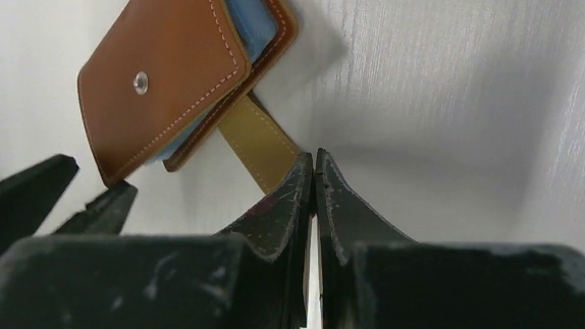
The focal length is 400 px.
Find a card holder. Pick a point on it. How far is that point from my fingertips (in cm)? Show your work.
Where the fingertips would meet: pixel (316, 160), depth ≈ 14.9 cm
Card holder: pixel (191, 44), depth ≈ 13.7 cm
Forward = object depth - fingertip depth = 13.7 - 14.9 = -1.2 cm
Right of the fingertips ≈ -4.3 cm
Down from the fingertips ≈ -4.2 cm
Distance = √(forward² + right² + down²) = √((-1.2)² + (-4.3)² + (-4.2)²) = 6.1 cm
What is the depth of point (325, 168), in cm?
12.2
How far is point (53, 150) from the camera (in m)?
0.284
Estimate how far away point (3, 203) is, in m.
0.152
